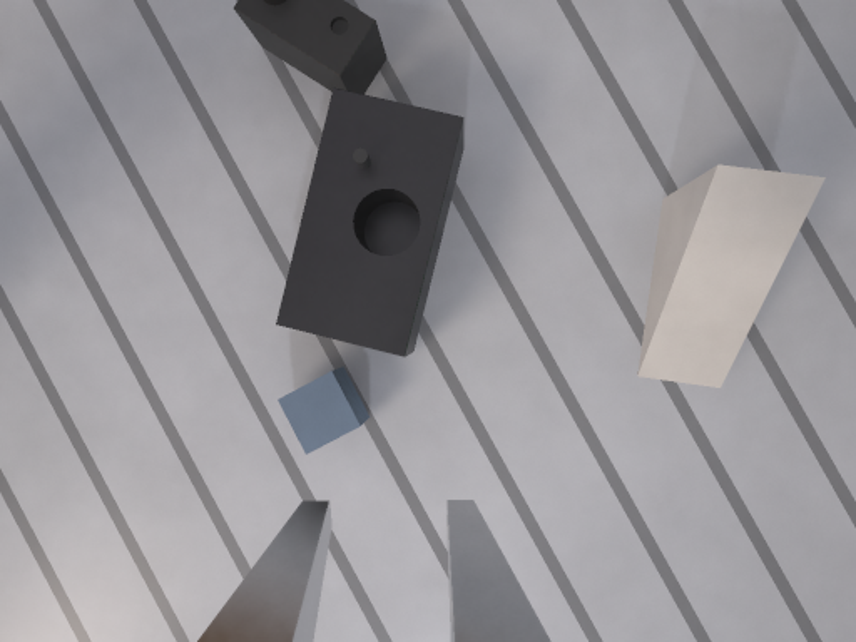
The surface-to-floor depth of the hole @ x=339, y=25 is 0.3cm.
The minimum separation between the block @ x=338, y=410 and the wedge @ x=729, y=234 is 14.8cm.
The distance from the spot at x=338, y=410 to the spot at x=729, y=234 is 20.3cm.
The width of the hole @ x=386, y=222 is 3.2cm.
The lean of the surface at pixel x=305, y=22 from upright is 90 degrees.
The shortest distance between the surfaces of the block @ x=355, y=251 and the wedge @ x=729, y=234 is 11.1cm.
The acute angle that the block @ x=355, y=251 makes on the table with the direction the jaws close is 76 degrees.
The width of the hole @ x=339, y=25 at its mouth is 0.9cm.
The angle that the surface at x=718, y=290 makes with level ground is 38 degrees.
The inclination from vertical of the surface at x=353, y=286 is 90 degrees.
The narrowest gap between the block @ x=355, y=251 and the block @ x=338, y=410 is 1.7cm.
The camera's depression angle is 87 degrees.
